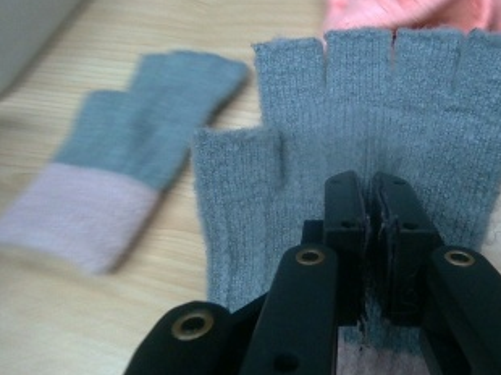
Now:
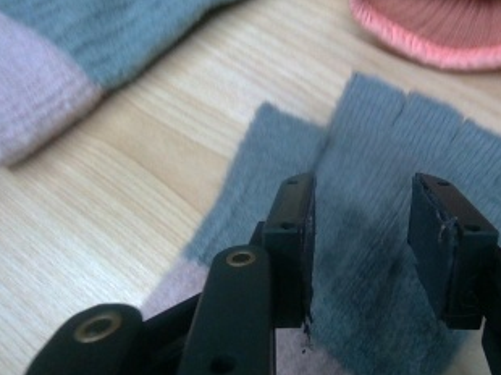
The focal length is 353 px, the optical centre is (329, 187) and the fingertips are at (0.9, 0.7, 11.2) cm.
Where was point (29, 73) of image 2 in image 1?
[106, 198]
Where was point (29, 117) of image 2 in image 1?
[117, 228]
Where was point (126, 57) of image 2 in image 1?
[169, 163]
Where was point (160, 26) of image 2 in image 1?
[184, 135]
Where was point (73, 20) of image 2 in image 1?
[121, 151]
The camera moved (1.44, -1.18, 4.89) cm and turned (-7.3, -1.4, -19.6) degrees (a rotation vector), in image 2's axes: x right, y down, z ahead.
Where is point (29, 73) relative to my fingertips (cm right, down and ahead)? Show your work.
Same point in image 1: (106, 198)
Lens distortion: small
With the camera's turn undone = (106, 198) rotated by (7.3, 1.4, 19.6) degrees = (131, 80)
Disparity in x = 131 − 29 = 102 px
Pixels from centre = 131 − 329 = -198 px
Depth = (focal length × move right − pixels from centre × move ahead) ÷ disparity = (353 × 1.44 − (-198) × 4.89) ÷ 102 = (508.32 − (-968.22)) ÷ 102 = 1476.54 ÷ 102 = 14.5 cm
Right of the camera = (x − centre x) × depth ÷ focal length = (29 − 329) × 14.5 ÷ 353 = -12.3 cm
Down from the camera = (y − centre y) × depth ÷ focal length = (73 − 187) × 14.5 ÷ 353 = -4.7 cm
Offset = (right, down, depth) − fingertips = (-12.3, -4.7, 14.5) − (0.9, 0.7, 11.2) = (-13.2, -5.4, 3.3) cm
Would closing now pinch that exact spot? no
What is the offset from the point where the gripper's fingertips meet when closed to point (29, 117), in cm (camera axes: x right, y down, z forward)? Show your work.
Same point in image 1: (117, 228)
Lens distortion: small
With the camera's turn undone = (117, 228) rotated by (7.3, 1.4, 19.6) degrees = (133, 112)
Disparity in x = 133 − 29 = 104 px
Pixels from centre = 133 − 329 = -196 px
Depth = (focal length × move right − pixels from centre × move ahead) ÷ disparity = (353 × 1.44 − (-196) × 4.89) ÷ 104 = (508.32 − (-958.44)) ÷ 104 = 1466.76 ÷ 104 = 14.1 cm
Right of the camera = (x − centre x) × depth ÷ focal length = (29 − 329) × 14.1 ÷ 353 = -12.0 cm
Down from the camera = (y − centre y) × depth ÷ focal length = (117 − 187) × 14.1 ÷ 353 = -2.8 cm
Offset = (right, down, depth) − fingertips = (-12.0, -2.8, 14.1) − (0.9, 0.7, 11.2) = (-12.9, -3.5, 2.9) cm
Would closing now pinch that exact spot? no
